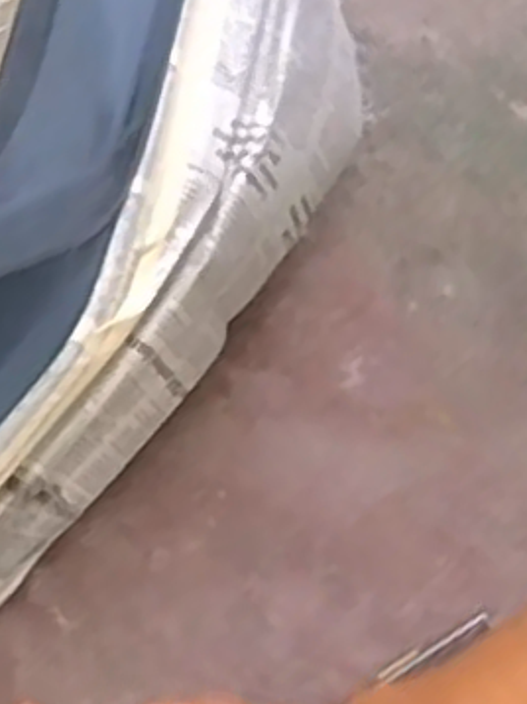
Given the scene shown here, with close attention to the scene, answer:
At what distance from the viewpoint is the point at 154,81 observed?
0.559 meters

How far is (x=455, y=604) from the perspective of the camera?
0.681 metres

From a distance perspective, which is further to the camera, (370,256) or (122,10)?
(370,256)

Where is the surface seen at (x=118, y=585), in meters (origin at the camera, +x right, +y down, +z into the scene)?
(-0.088, 0.140, 0.686)

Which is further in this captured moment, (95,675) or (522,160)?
(522,160)

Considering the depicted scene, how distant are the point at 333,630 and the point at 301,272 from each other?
230 mm

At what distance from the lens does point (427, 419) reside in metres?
0.724

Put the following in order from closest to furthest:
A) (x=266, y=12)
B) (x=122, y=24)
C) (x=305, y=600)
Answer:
1. (x=122, y=24)
2. (x=266, y=12)
3. (x=305, y=600)

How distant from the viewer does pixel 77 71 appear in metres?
0.495

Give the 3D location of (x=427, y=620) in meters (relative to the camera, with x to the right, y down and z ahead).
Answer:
(0.096, 0.157, 0.675)

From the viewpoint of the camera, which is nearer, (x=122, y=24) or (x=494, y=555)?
(x=122, y=24)

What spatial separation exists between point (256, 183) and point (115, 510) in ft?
0.743

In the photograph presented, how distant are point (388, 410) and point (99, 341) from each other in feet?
0.834

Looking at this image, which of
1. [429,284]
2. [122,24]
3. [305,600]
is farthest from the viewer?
[429,284]

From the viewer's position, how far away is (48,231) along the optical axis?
466 mm

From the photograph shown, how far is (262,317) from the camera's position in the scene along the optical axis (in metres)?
0.743

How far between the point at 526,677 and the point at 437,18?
568 mm

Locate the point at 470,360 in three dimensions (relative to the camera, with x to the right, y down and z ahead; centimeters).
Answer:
(13.5, 0.5, 73.9)

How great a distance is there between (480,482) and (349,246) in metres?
0.176

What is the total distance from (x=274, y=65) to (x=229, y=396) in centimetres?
21.9

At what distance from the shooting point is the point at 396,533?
2.284 feet

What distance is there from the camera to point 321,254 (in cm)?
75.6

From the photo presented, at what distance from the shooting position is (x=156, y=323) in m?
0.568
